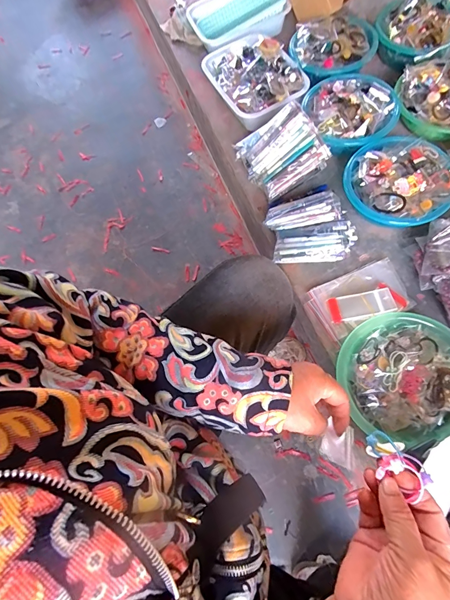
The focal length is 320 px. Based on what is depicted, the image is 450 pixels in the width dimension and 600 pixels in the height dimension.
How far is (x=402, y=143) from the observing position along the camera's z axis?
706mm

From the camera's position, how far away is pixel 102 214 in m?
1.086

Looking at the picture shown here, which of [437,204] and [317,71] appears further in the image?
[317,71]

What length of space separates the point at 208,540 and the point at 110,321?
0.212 meters

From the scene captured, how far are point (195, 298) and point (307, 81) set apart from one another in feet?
2.296

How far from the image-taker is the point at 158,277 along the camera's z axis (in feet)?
3.221

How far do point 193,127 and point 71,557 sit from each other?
4.070ft

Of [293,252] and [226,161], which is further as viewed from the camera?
[226,161]

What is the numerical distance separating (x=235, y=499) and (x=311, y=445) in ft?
1.860

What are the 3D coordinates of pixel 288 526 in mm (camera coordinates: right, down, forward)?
(143, 509, 729)

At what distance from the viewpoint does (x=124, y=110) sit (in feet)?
4.030

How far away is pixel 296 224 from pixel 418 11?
0.643 metres

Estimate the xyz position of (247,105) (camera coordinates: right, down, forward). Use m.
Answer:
(0.055, -0.480, 0.799)

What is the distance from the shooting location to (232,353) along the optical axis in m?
0.326

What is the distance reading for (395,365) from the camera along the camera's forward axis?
568 mm

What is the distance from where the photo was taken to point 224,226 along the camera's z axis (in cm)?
100.9

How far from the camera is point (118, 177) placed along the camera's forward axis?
3.675 ft

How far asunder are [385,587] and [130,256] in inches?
37.64

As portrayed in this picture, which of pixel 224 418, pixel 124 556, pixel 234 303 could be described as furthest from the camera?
pixel 234 303

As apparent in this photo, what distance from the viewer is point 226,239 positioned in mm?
990

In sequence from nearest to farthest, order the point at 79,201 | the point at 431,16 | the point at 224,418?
the point at 224,418
the point at 431,16
the point at 79,201

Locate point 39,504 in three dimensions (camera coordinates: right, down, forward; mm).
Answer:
(-71, 78, 123)

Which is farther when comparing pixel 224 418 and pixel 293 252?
pixel 293 252
